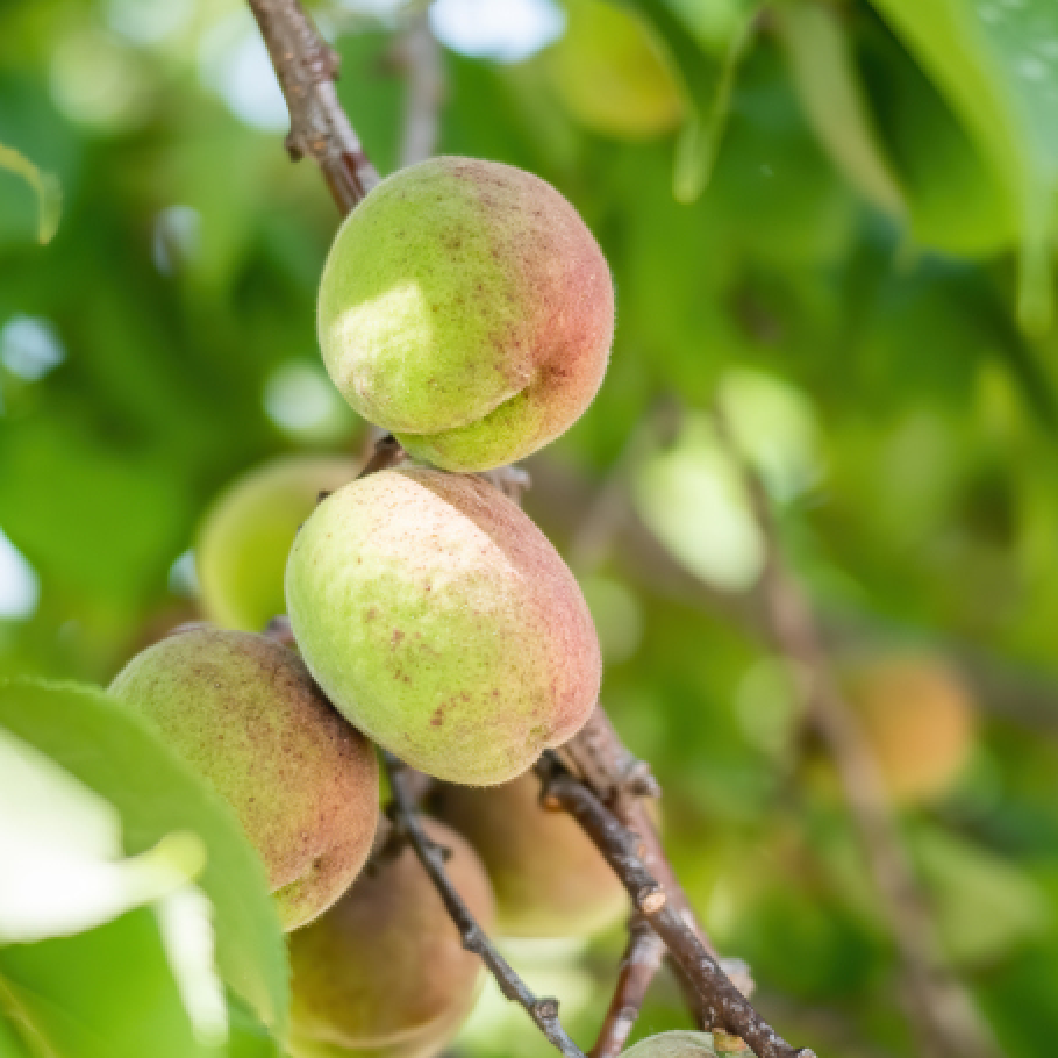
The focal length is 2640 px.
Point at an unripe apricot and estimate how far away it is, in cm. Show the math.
Pixel: (442, 622)
Edges: (324, 501), (559, 740)
Span in the image = sqrt((559 - 324)**2 + (740 - 501)**2) = 335 px
True span ~ 4.3 cm
Depth = focal length * true span / span in the image = 2640 * 4.3 / 335 = 33.9 cm
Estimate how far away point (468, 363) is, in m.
0.340
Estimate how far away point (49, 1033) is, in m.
0.283
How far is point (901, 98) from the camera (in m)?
0.488
